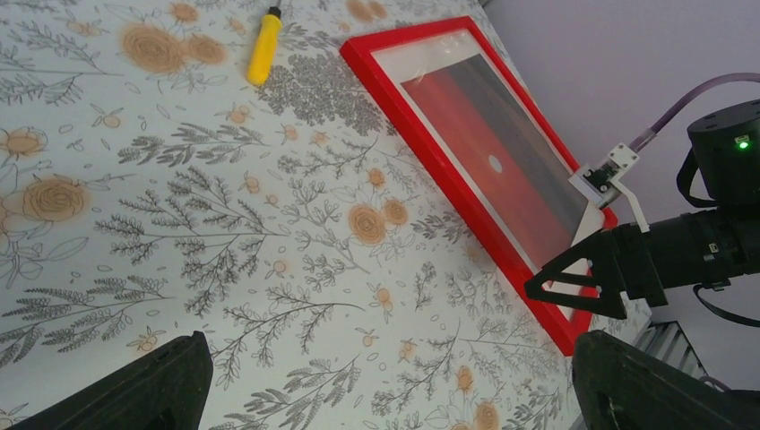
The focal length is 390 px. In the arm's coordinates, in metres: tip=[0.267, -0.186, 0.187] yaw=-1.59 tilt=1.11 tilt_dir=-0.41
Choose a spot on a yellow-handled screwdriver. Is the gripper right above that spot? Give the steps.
Yellow-handled screwdriver: at (264, 48)
Where the gripper would land: (202, 406)
Gap right in the picture: about -0.016 m, ignoring height (the point only appears right of the landing spot because of the viewpoint)
Gap up in the picture: about 0.287 m
Picture right, in the arm's axes = (cos(yaw), sin(yaw)) = (cos(-1.59), sin(-1.59)) = (-0.019, -1.000)
Picture up, in the arm's axes = (-sin(yaw), cos(yaw)) = (1.000, -0.019)
Move = gap right * picture right + gap up * picture up = -0.016 * (-0.019, -1.000) + 0.287 * (1.000, -0.019) = (0.287, 0.011) m
New position = tip + move = (0.267, -0.186) + (0.287, 0.011) = (0.554, -0.175) m
Length of the move = sqrt(0.287^2 + 0.011^2) = 0.287 m
Lined up (within 0.02 m)? 0.287 >= 0.02, so no
